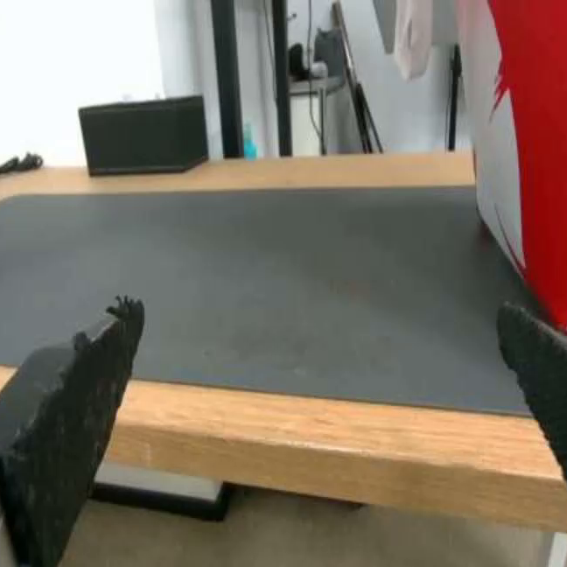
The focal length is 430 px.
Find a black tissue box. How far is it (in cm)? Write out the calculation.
Location: (150, 136)
Edges: (84, 143), (206, 132)
Apparent size = sqrt((206 - 84)^2 + (143 - 132)^2) = 122 px
Real size ≈ 22.9 cm
Depth = focal length * real size / apparent size = 430 * 22.9 / 122 = 80.7 cm
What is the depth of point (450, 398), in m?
0.24
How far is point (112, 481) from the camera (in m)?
1.27
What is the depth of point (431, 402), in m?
0.24
